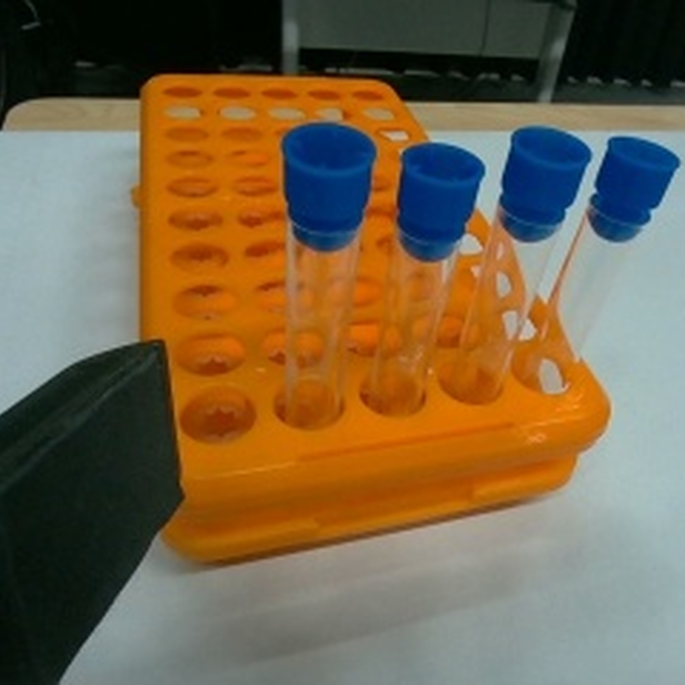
If you measured the blue cap at (x=326, y=149) with a tape, what would you get along its longest side in centimeters? No need to be exact.
=> 2
Estimate the true distance between the orange rack at (x=292, y=489) and the blue cap at (x=326, y=149). [centimeters] No need to be exact.
=> 8
Tell me which of the orange rack and the blue cap at (x=326, y=149) is more distant from the lens.
=> orange rack
